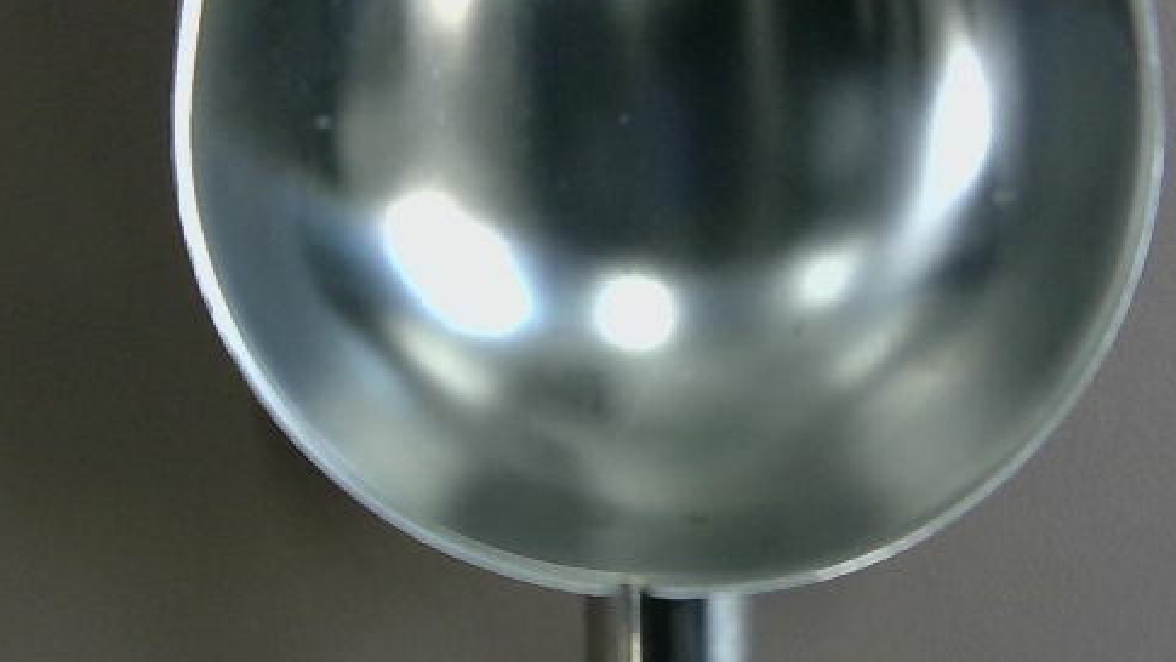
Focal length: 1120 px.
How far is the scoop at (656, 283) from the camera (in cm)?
12.8
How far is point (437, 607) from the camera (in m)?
0.169
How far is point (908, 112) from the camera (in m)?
0.134
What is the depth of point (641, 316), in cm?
13.4
